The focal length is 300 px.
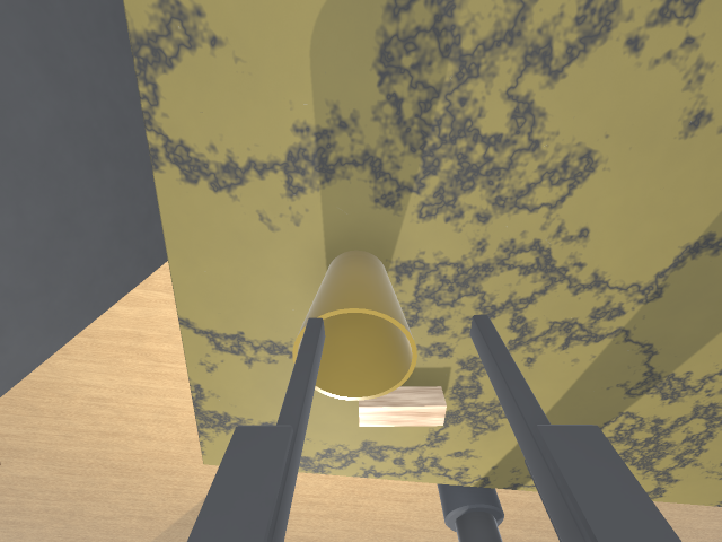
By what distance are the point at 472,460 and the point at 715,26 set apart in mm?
476

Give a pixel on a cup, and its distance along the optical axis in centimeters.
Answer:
[360, 339], 24.6 centimeters

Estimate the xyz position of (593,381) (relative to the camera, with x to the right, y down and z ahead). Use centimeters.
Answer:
(26.3, 12.4, 34.2)

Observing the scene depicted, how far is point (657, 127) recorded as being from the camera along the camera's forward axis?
217 millimetres

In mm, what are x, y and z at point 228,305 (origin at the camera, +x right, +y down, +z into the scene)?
(-127, 33, 292)

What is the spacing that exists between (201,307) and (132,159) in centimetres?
60.6

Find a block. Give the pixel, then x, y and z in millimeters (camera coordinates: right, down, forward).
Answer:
(404, 408), at (47, 147, 326)

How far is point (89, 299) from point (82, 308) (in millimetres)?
22

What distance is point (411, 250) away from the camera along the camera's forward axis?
0.865 ft

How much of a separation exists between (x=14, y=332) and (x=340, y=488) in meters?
1.659

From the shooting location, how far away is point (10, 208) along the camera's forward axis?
1.476 ft

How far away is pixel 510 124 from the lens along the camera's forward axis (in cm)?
21.6

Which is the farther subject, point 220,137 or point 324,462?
point 324,462

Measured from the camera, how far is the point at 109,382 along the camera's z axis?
1.253 m

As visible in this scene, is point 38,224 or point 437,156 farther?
point 38,224

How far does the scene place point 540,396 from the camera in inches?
13.98

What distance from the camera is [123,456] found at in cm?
150.8

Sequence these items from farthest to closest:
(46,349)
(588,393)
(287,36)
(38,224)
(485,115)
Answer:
(46,349) → (38,224) → (588,393) → (485,115) → (287,36)

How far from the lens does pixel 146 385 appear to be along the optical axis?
1263mm
